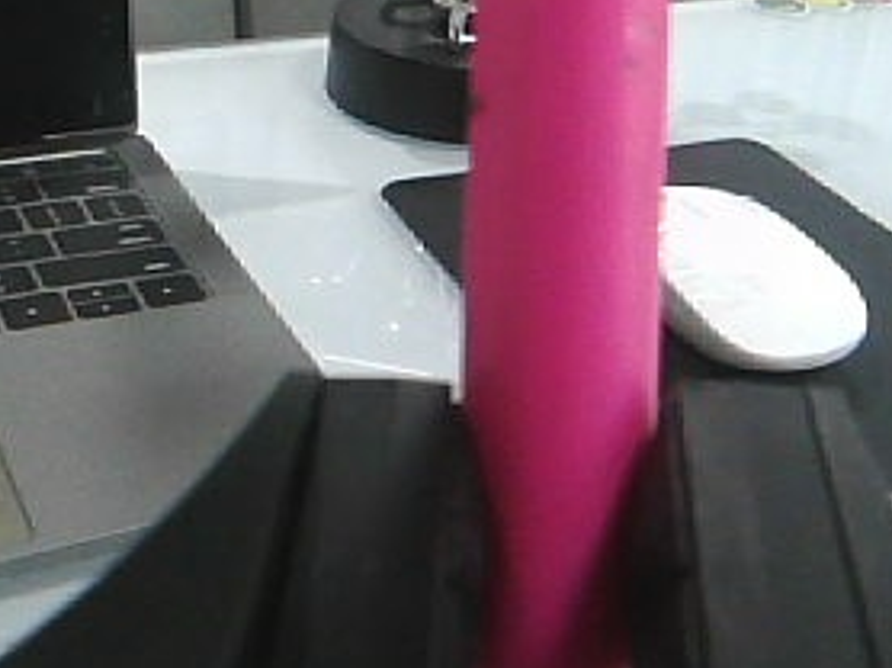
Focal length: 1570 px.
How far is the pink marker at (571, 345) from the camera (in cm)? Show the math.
Actual size ~ 1.4 cm
Opposite edges: (465, 343), (658, 348)
Size in pixels = sqrt((658 - 465)**2 + (348 - 343)**2) = 193 px
Depth = focal length * actual size / size in pixels = 1570 * 1.4 / 193 = 11.4 cm
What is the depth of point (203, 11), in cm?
82.1
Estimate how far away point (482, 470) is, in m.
0.112
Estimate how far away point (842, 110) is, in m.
0.666
